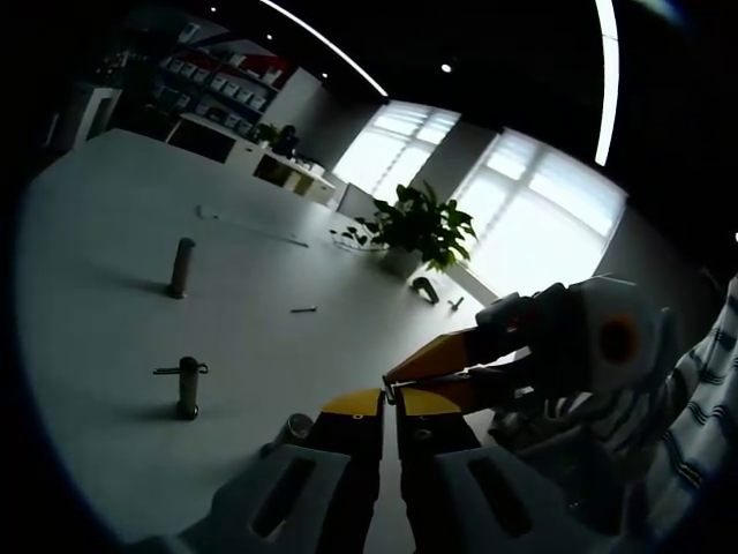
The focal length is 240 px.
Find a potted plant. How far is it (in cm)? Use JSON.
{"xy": [421, 230], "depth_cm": 85.9}
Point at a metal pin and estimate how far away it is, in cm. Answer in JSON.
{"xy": [178, 285], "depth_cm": 19.1}
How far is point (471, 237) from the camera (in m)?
2.56
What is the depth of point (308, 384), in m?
0.24
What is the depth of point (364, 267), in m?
0.75
